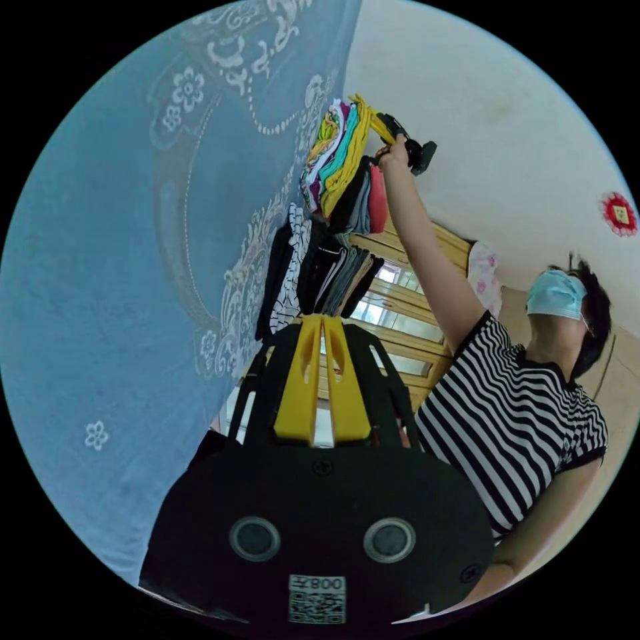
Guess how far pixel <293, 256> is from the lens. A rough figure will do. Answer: 50 centimeters
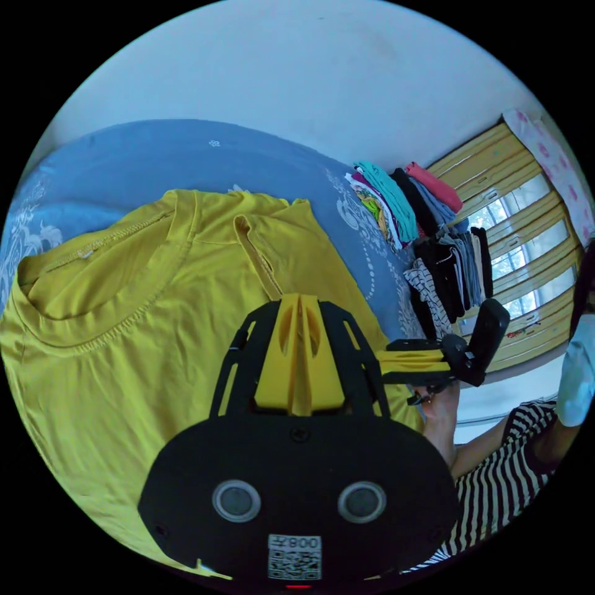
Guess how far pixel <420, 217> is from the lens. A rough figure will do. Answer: 79 centimeters
